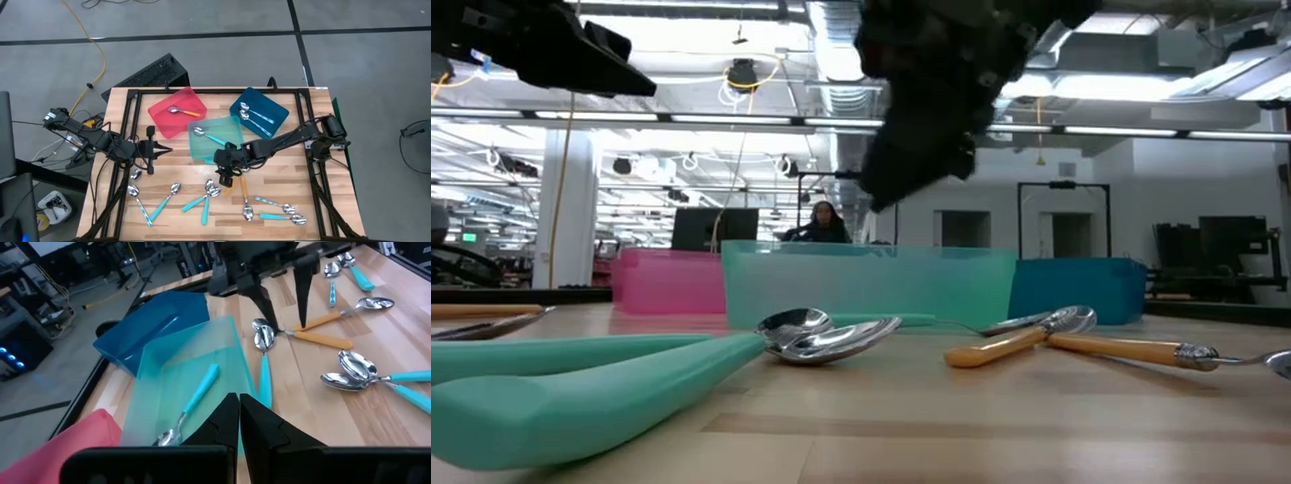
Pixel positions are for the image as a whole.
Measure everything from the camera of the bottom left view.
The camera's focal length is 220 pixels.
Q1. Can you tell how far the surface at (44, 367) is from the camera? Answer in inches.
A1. That's 107.4 in.

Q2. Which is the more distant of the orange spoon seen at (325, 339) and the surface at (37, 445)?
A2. The surface at (37, 445) sits farther back.

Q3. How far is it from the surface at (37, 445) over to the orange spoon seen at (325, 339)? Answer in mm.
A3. Best guess: 2205 mm.

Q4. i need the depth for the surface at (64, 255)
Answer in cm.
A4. Close to 454.0 cm.

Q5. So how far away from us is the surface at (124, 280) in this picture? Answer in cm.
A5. The depth is 427.4 cm.

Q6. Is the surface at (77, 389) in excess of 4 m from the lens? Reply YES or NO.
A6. NO

